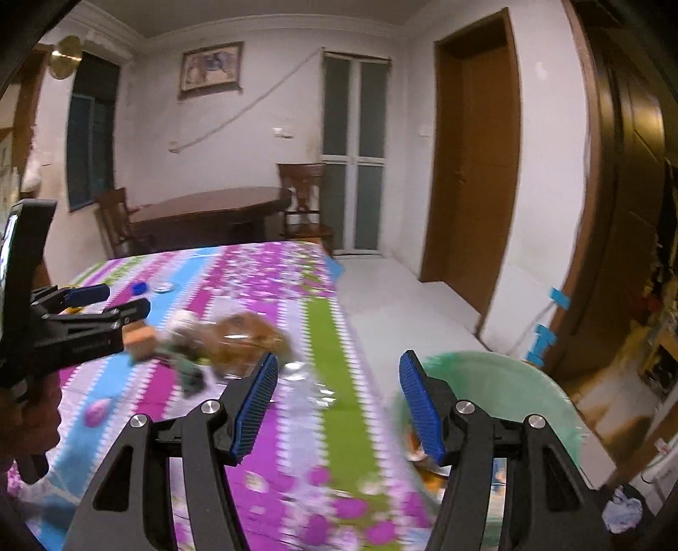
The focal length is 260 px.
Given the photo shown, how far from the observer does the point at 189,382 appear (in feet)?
0.73

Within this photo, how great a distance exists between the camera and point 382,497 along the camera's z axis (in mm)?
146

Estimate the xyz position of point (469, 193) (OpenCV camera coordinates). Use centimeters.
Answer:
(99.8, -73.4, 171.5)

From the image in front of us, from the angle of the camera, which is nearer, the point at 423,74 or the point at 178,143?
the point at 423,74

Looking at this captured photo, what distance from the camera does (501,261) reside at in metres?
1.26

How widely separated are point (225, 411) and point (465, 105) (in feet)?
7.55

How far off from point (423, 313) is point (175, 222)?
1.66 m

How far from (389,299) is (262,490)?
1837mm

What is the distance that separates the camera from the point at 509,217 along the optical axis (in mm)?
1155

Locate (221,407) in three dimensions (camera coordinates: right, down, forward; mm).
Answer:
(-36, 36, 69)

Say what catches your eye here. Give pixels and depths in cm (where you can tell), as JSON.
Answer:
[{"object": "glass door", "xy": [356, 153]}, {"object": "wooden door", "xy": [474, 161], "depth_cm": 157.3}, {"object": "bin", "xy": [507, 381], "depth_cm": 29.9}, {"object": "dark wooden table", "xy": [211, 208], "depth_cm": 120.1}]

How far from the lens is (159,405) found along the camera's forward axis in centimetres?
20.4

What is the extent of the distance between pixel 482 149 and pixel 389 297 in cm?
133.4

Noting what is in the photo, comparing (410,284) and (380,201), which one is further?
(380,201)

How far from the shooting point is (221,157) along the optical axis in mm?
1946

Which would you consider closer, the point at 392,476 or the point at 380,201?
the point at 392,476

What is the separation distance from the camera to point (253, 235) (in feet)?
6.27

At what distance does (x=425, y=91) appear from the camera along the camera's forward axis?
1.66m
